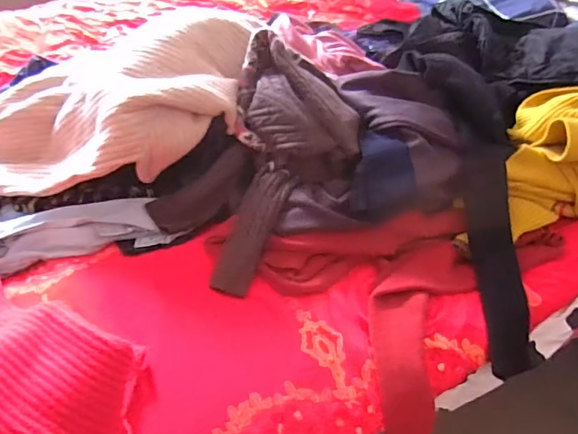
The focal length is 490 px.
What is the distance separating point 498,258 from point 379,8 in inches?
38.40

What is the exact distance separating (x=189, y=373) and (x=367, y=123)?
45.5 cm

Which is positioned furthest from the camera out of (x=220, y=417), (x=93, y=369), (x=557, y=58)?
(x=557, y=58)

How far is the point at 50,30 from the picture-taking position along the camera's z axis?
1.221 metres

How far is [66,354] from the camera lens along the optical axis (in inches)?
18.02

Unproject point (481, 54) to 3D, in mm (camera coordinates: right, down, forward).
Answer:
(371, -312, 928)

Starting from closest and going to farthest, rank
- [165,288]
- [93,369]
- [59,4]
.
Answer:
[93,369] < [165,288] < [59,4]

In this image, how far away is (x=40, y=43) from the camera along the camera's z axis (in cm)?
118.6

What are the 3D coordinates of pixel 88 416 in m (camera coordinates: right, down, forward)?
(-0.175, 0.174, 0.436)

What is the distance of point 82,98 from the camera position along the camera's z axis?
2.441 feet

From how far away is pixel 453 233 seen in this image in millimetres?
700

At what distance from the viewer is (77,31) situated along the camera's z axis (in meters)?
1.230

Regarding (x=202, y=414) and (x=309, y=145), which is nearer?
(x=202, y=414)

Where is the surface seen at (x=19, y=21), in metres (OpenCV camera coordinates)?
(-0.666, -0.484, 1.230)

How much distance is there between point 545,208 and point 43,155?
2.568ft

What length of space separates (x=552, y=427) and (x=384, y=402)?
2.323 feet

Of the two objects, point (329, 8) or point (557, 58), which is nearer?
point (557, 58)

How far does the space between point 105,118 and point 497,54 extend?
73.8 cm

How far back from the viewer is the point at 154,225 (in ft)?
2.503

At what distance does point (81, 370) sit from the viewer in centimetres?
44.5

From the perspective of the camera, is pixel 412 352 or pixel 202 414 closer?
pixel 202 414

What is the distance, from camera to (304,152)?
71.8 cm

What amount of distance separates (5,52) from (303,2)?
2.564ft
